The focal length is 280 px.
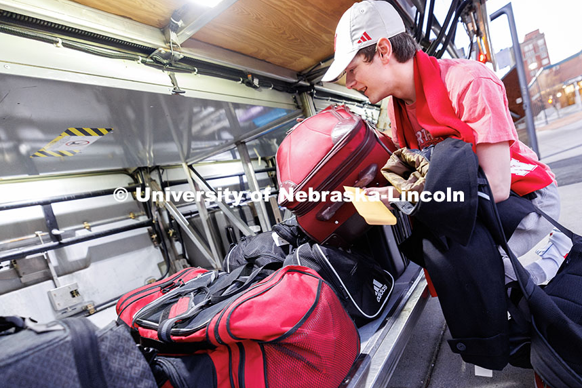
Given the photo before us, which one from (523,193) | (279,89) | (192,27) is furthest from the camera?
(279,89)

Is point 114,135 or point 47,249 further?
point 47,249

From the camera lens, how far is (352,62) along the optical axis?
116 centimetres

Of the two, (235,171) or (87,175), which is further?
(235,171)

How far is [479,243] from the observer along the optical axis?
0.93 metres

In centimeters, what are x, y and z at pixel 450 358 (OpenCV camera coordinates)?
(75, 78, 131)

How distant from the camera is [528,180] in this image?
1036 mm

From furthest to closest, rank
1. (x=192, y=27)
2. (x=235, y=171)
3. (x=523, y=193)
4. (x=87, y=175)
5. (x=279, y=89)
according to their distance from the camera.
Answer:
(x=235, y=171) → (x=87, y=175) → (x=279, y=89) → (x=192, y=27) → (x=523, y=193)

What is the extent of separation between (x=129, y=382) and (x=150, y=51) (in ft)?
5.27

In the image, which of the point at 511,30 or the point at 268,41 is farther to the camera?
the point at 511,30

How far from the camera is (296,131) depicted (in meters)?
1.34

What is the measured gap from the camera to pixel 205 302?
1.03m

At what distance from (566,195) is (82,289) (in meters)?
5.31

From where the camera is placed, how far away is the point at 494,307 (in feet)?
3.00

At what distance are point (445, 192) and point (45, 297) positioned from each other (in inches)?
140

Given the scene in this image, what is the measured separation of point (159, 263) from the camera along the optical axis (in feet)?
11.8

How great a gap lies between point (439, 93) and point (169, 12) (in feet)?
4.35

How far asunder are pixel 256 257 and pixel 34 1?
4.58 ft

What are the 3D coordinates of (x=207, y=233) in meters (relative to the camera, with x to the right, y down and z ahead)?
(-1.02, 0.48, 3.37)

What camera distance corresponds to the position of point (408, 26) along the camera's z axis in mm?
2535

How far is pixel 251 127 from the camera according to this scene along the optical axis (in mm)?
2831

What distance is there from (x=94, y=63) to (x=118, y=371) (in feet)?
4.52

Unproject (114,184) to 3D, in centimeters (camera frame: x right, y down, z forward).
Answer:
(-218, -11, 342)
